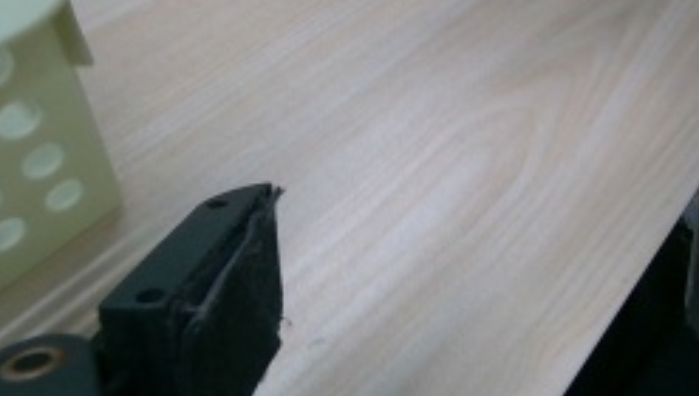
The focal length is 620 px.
Could you estimate how far point x=550, y=278 is from the camera? -> 7 inches
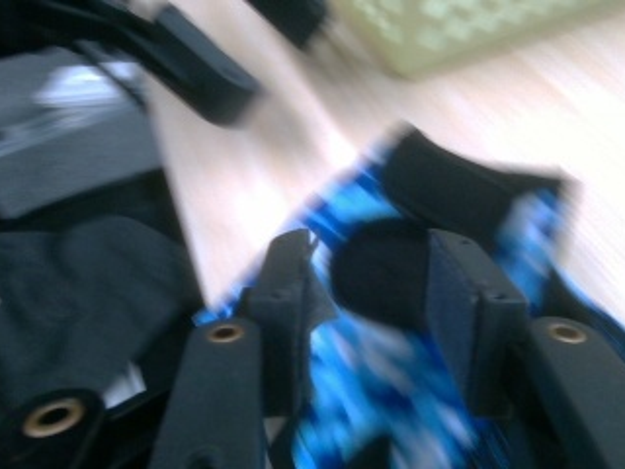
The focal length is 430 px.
Could you estimate how far point x=43, y=301 is from the camera? -> 11 inches
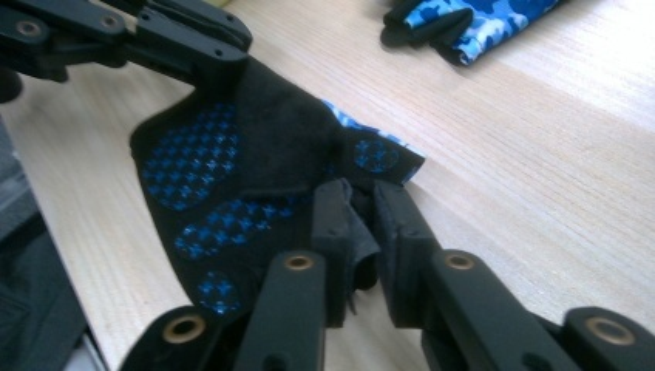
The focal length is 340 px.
Could you estimate how far point x=420, y=204 is from the camera? -> 5 inches
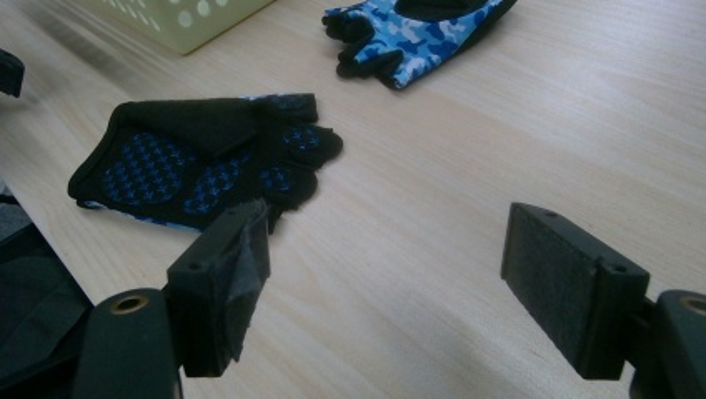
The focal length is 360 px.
Could you estimate how far point x=673, y=261 is from the camera? -> 5 inches
